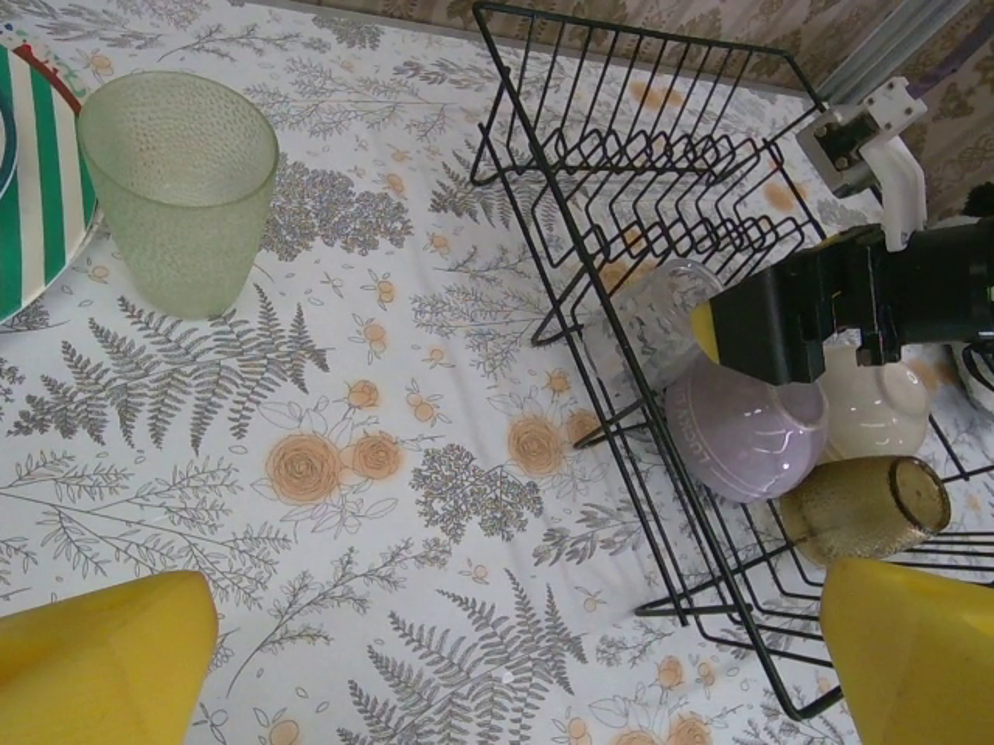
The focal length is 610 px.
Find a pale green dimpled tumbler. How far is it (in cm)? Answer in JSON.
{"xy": [180, 154], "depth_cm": 30.7}
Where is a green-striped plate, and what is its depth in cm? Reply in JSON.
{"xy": [50, 202], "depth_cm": 32.6}
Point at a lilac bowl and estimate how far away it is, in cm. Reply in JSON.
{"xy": [750, 435], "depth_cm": 37.9}
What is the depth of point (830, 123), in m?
0.289
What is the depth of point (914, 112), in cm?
26.8
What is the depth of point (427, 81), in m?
0.515
